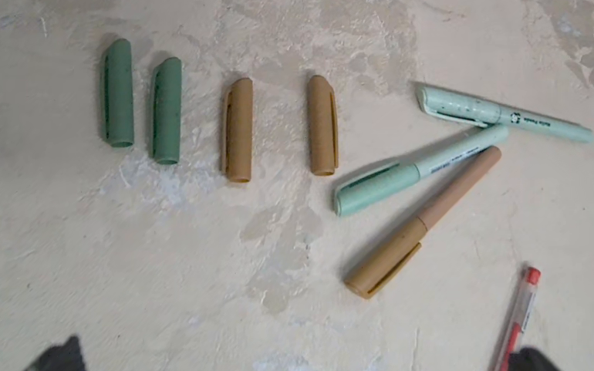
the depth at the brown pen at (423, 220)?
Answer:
It's roughly 32.1 centimeters from the lens.
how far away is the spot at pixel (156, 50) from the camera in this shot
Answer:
Looks like 30.4 centimeters.
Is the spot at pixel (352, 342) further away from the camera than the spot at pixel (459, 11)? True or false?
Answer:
False.
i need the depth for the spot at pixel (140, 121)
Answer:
I'd say 29.4 centimeters.
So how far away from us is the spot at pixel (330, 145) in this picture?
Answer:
31.3 centimeters.
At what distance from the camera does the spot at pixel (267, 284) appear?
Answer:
Maybe 30.0 centimeters.
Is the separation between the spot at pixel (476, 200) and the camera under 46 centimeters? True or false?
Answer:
True.
